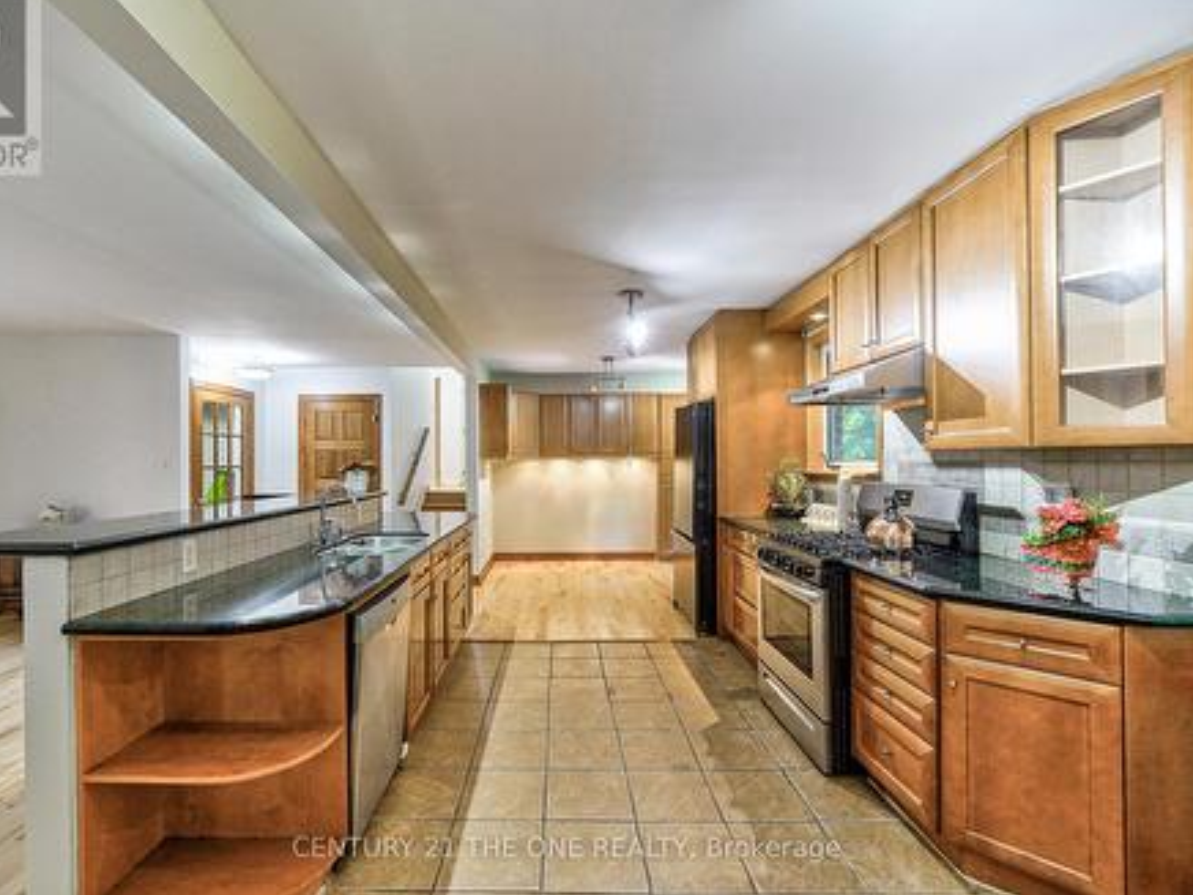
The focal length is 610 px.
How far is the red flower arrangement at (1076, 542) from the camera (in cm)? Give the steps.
Endpoints: (1095, 501), (1046, 571)
Actual size ≈ 25.5 cm
Size in pixels = √((1095 − 1046)² + (571 − 501)²) = 85 px
Distance = focal length × actual size / size in pixels = 610 × 25.5 / 85 = 183.0 cm
